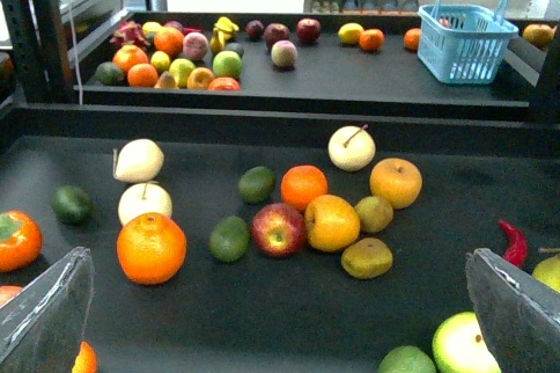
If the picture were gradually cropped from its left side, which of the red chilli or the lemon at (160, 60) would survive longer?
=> the red chilli
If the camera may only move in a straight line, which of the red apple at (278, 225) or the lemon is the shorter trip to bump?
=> the red apple
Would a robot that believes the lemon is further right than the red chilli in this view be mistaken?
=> yes
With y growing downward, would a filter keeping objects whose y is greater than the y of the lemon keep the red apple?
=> yes
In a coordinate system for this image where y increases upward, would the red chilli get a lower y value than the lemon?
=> yes
